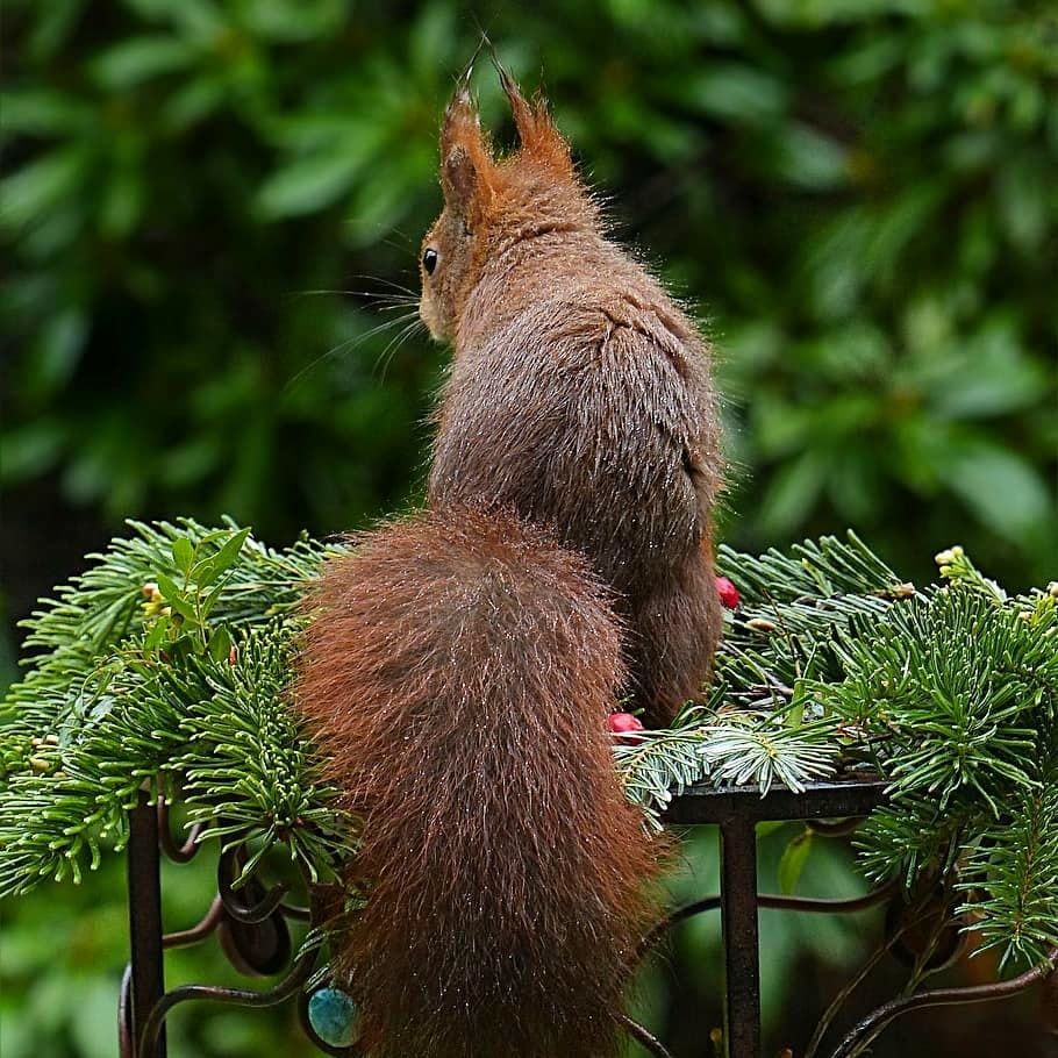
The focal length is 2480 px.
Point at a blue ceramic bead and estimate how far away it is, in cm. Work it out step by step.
Position in the image: (333, 1016)
Opposite edges: (321, 988), (347, 1046)
Apparent size = sqrt((347 - 321)**2 + (1046 - 988)**2) = 64 px
Physical size ~ 1.9 cm
Depth = focal length * physical size / apparent size = 2480 * 1.9 / 64 = 73.6 cm
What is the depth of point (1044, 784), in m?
0.725
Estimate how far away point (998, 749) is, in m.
0.727
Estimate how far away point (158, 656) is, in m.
0.775
